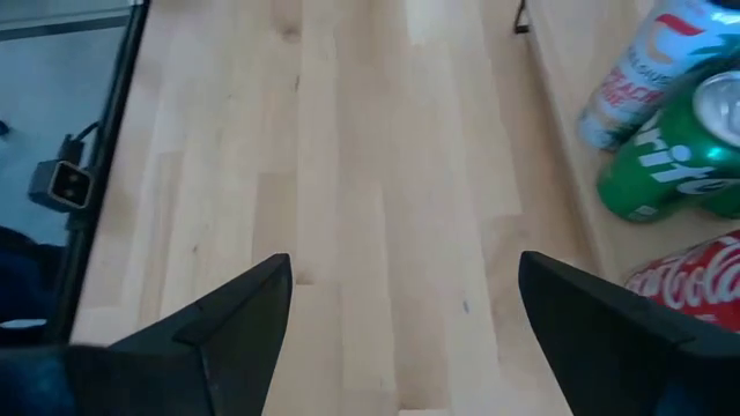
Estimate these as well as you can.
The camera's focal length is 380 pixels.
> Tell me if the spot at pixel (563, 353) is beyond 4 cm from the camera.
yes
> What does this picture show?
A view from above of a pale wooden surface with several drink cans on the right, a black-edged area on the left and two dark gripper fingers at the bottom.
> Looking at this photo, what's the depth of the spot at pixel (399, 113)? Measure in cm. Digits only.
44
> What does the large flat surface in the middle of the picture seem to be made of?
Light-coloured wood
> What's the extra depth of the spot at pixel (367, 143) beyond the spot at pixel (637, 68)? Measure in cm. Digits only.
17
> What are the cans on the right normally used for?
Holding drinks
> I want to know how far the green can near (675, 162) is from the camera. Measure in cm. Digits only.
24
